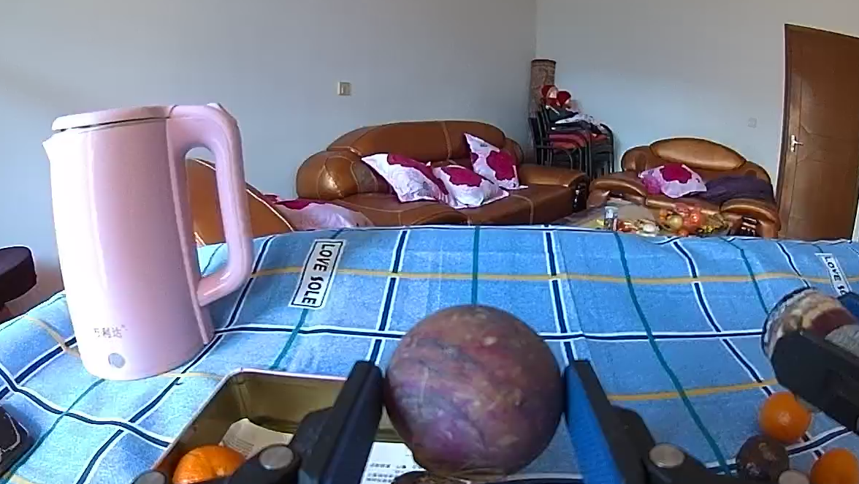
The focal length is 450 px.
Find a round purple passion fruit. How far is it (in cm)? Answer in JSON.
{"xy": [474, 401], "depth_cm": 10.0}
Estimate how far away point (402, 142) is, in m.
2.787
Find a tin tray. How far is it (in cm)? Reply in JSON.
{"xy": [251, 394], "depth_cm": 24.5}
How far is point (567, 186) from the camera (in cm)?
334.0
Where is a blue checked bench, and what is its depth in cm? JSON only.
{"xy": [631, 299], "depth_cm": 40.9}
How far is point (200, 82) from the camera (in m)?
1.854
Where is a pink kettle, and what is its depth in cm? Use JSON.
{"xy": [134, 240], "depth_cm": 27.2}
